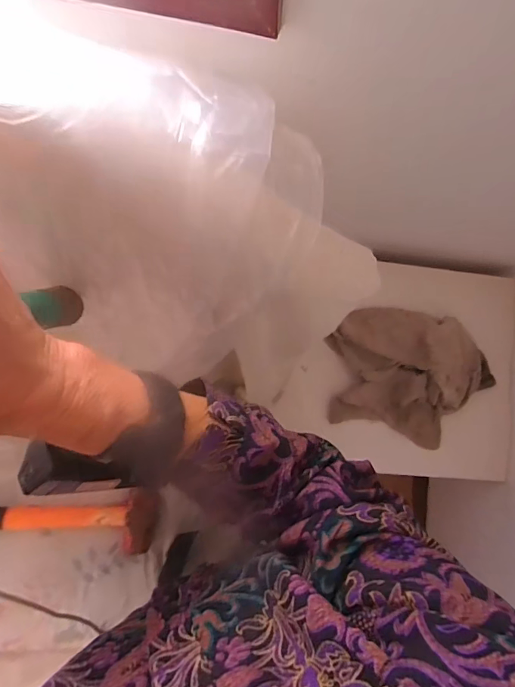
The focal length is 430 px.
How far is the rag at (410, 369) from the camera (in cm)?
75.8
